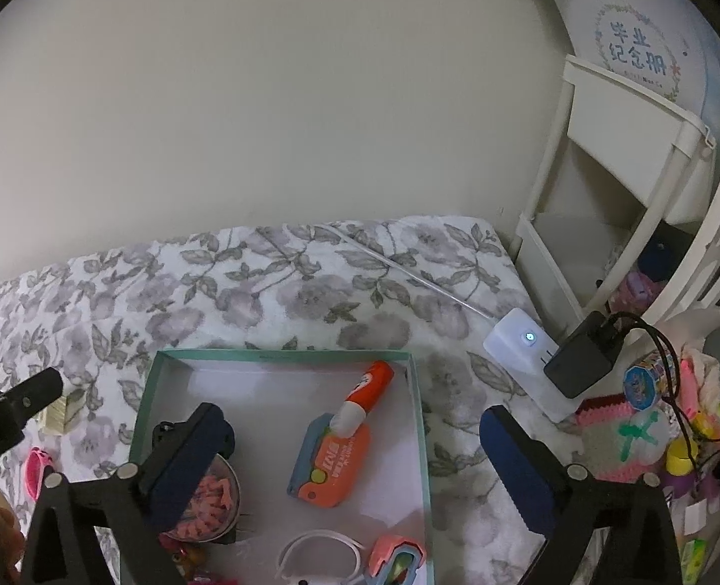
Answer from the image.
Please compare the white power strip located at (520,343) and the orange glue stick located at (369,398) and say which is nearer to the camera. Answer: orange glue stick
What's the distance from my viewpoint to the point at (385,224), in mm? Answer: 404
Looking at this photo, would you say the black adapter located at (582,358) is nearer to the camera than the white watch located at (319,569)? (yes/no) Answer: No.
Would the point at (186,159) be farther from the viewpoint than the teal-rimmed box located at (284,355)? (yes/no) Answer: Yes.
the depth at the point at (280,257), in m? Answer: 0.356
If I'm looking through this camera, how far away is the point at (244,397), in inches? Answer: 9.4
